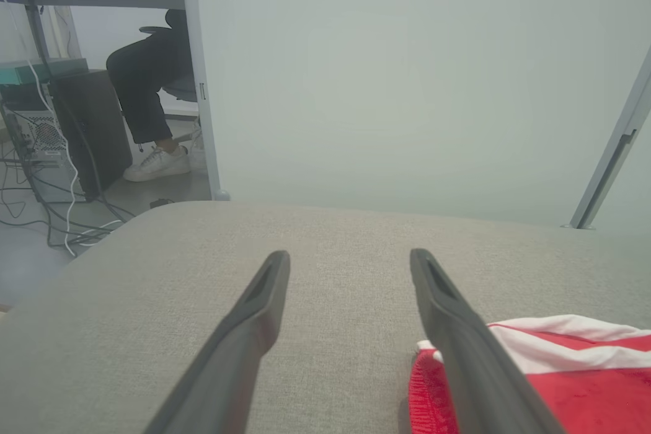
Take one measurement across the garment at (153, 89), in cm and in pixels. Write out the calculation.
True span ≈ 43.8 cm
Endpoints: (145, 38), (161, 139)
Span in the image = √((161 − 145)² + (139 − 38)²) = 102 px
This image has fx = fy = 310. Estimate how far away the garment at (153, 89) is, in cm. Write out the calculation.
Distance = focal length × true span ÷ span in the image = 310 × 43.8 ÷ 102 = 133.1 cm
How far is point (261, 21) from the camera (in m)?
0.63
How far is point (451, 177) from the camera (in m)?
0.79
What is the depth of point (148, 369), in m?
0.23
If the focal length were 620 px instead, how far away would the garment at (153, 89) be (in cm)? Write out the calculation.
Distance = focal length × true span ÷ span in the image = 620 × 43.8 ÷ 102 = 266.2 cm
